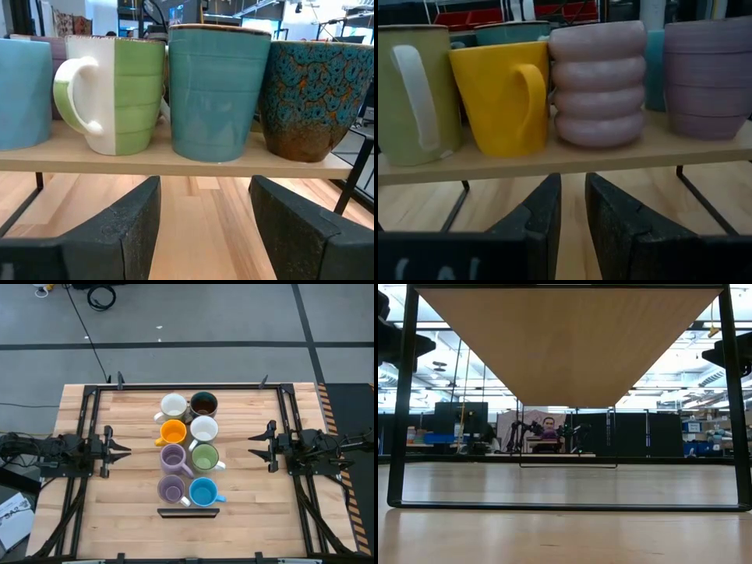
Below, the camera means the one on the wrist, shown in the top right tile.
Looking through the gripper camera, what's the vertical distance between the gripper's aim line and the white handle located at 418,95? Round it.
up: 2 centimeters
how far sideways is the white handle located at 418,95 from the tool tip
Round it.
left: 12 centimeters
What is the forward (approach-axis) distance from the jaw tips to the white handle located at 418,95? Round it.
10 centimeters
